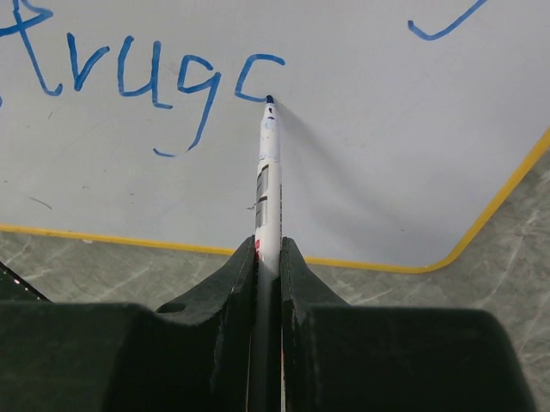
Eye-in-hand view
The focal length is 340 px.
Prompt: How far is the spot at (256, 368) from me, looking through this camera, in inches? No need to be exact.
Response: ~4 inches

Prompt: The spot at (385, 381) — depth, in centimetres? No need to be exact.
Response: ~3 centimetres

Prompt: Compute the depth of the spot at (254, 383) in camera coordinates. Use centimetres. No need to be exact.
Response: ~10 centimetres

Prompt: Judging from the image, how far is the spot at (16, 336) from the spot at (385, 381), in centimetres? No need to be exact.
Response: ~4 centimetres

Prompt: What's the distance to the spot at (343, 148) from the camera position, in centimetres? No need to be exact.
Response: ~17 centimetres

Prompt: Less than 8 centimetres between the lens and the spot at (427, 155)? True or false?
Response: false

